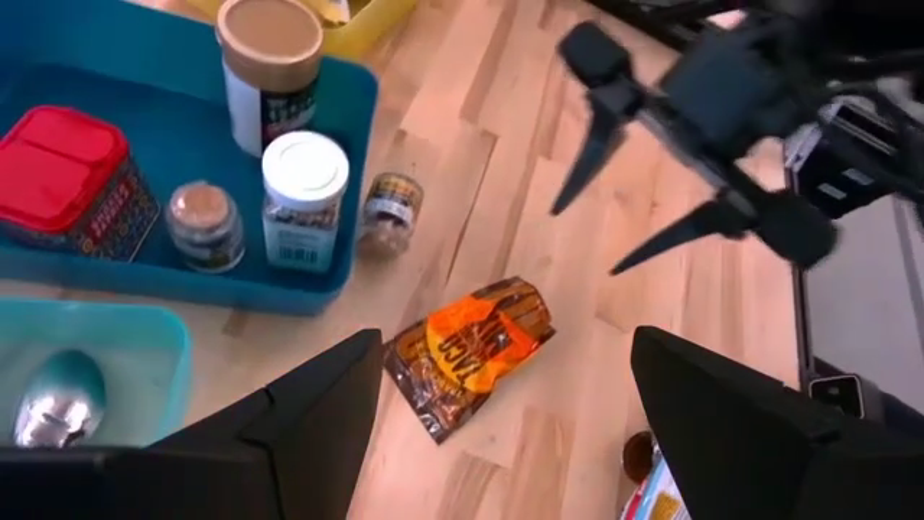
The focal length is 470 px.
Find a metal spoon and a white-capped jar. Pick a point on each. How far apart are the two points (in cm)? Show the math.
Metal spoon: at (59, 397), depth ≈ 25.6 cm
White-capped jar: at (302, 195), depth ≈ 24.4 cm
Gap in the image plane ≈ 17.8 cm
Depth gap = 25.6 − 24.4 = 1.2 cm
Total distance = √(gap in the image plane² + depth gap²) = √(17.8² + 1.2²) = 17.8 cm
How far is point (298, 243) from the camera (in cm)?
28.9
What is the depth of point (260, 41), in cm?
27.2
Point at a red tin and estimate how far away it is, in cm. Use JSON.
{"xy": [65, 182], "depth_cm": 23.2}
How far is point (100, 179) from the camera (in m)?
0.242
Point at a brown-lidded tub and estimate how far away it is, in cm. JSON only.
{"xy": [267, 52], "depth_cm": 27.0}
